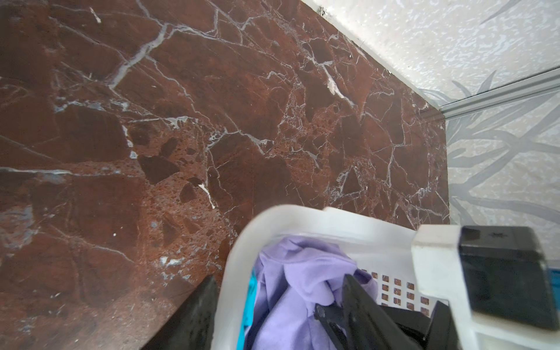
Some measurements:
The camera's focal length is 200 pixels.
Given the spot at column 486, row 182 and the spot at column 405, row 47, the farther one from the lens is the spot at column 486, row 182.
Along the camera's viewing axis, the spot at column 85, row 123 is six inches out.
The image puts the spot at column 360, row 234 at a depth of six inches.
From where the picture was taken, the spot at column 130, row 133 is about seven inches away.
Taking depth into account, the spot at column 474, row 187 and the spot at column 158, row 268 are twenty-eight inches apart.
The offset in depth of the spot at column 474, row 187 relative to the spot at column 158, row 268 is thirteen inches.
